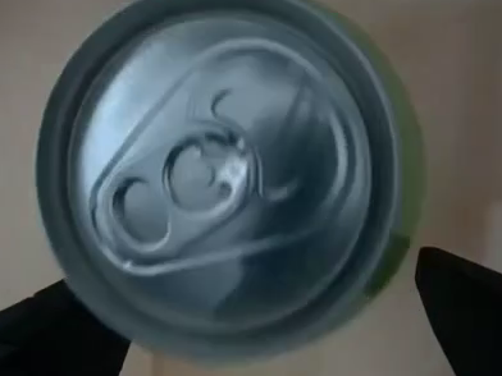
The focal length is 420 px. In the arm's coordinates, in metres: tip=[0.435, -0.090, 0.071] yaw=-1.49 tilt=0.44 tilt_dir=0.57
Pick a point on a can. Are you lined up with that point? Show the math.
Can: at (229, 168)
Spot straight below the gripper: (286, 267)
Offset right in the image ≈ -0.002 m
Offset up in the image ≈ 0.021 m
Image right, in the arm's axes = (cos(yaw), sin(yaw)) = (cos(-1.49), sin(-1.49)) = (0.081, -0.997)
Image up, in the arm's axes = (-sin(yaw), cos(yaw)) = (0.997, 0.081)
Move = offset right × image right + offset up × image up = -0.002 × (0.081, -0.997) + 0.021 × (0.997, 0.081) = (0.021, 0.004) m
Goal = tip + move = (0.435, -0.090) + (0.021, 0.004) = (0.456, -0.086) m
Length of the move = √(0.021² + 0.004²) = 0.021 m
Lined up (within 0.02 m)? 0.021 ≥ 0.02, so no
